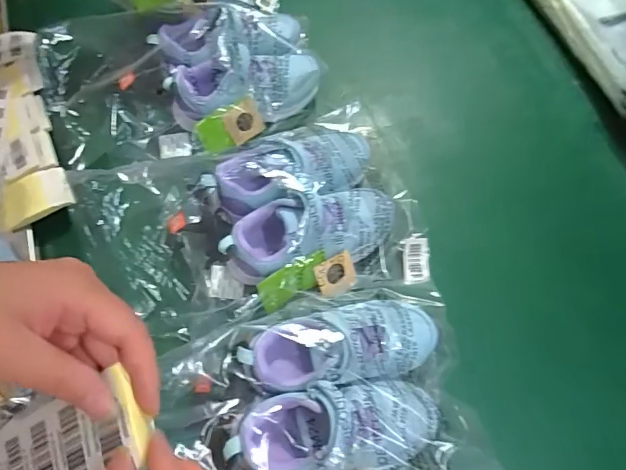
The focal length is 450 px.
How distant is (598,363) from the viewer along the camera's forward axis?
55.2cm

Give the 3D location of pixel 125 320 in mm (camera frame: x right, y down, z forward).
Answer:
(-96, 44, 220)

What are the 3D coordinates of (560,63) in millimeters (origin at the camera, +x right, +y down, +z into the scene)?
(334, -234, 637)

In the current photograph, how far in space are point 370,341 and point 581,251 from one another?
30.0cm

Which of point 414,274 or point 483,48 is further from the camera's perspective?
point 483,48

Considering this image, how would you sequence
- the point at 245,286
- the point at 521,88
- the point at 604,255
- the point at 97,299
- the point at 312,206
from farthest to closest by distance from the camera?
the point at 521,88 → the point at 604,255 → the point at 245,286 → the point at 312,206 → the point at 97,299

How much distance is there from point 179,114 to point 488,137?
39.0 cm

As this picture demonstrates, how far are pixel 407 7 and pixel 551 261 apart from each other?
41.2cm

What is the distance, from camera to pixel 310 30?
0.65 meters

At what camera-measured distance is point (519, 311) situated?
1.888 feet

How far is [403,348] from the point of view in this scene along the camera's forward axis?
421mm

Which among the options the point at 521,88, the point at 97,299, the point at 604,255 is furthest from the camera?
the point at 521,88

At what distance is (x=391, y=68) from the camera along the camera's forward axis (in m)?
0.65

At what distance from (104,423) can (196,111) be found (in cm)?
38.2

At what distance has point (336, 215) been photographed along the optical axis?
0.46 meters

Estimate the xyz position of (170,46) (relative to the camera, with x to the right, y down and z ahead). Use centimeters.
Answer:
(-17.3, -22.8, 52.5)

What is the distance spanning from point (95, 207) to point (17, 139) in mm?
180

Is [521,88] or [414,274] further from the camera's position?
[521,88]

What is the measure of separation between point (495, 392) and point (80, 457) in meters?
0.51

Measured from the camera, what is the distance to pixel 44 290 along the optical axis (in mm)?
207

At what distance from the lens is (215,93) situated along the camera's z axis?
51.1cm

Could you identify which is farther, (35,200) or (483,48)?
(483,48)

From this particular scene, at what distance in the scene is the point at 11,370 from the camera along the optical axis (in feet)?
0.65
